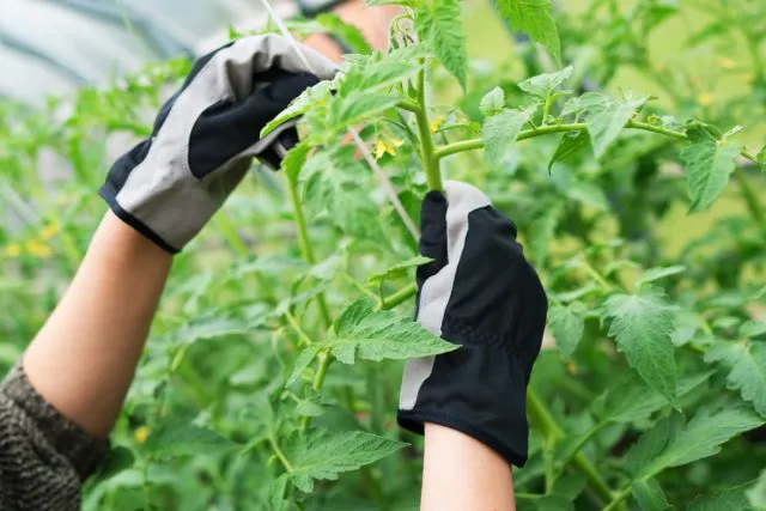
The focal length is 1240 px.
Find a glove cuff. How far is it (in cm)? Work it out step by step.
Position in the image: (461, 426)
Edge pixels: (399, 411), (526, 455)
Size in the image = sqrt((526 - 399)**2 + (455 - 411)**2) = 134 px
True size ~ 9.8 cm
Distance from the camera = focal length * true size / size in the image = 1240 * 9.8 / 134 = 90.7 cm
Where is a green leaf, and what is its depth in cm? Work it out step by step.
Position in the image: (381, 336)
Edge pixels: (332, 333), (459, 346)
Size in the image = sqrt((459 - 332)**2 + (346 - 333)**2) = 128 px
True size ~ 9.4 cm
Distance from the camera = focal length * true size / size in the image = 1240 * 9.4 / 128 = 91.1 cm
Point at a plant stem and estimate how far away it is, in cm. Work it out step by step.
Position in the image: (560, 128)
Edge pixels: (436, 150), (752, 154)
Size in the image = sqrt((752 - 436)**2 + (154 - 150)**2) = 316 px
True size ~ 23.5 cm
Distance from the camera = focal length * true size / size in the image = 1240 * 23.5 / 316 = 92.2 cm
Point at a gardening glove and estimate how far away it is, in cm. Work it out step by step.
Position in the image: (475, 321)
Edge pixels: (468, 184), (480, 440)
Size in the image = sqrt((480 - 468)**2 + (440 - 184)**2) = 256 px
True size ~ 19.3 cm
Distance from the camera = focal length * true size / size in the image = 1240 * 19.3 / 256 = 93.5 cm
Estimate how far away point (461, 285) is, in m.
0.93
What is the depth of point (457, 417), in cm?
89.2
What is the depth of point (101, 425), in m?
1.19
